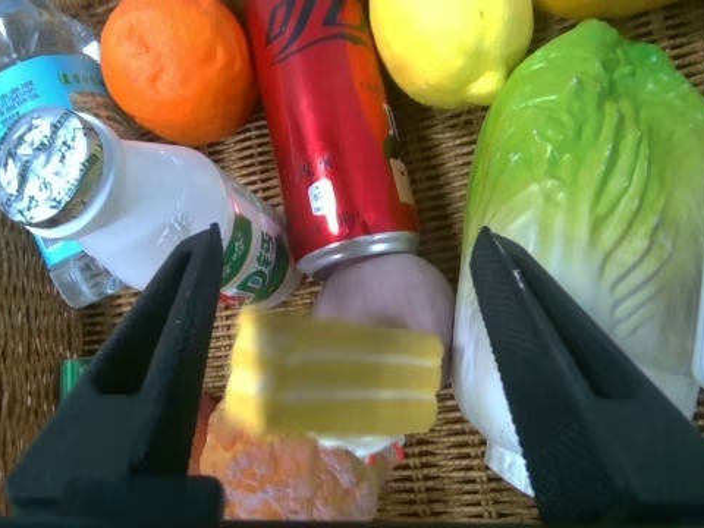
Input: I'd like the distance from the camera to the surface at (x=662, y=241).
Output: 5.9 in
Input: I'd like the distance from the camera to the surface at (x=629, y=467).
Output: 2.7 in
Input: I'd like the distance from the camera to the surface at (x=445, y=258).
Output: 9.2 in
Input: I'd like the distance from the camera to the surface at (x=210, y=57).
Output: 8.1 in
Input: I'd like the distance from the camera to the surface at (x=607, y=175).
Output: 6.1 in
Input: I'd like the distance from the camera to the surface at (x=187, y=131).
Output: 8.7 in
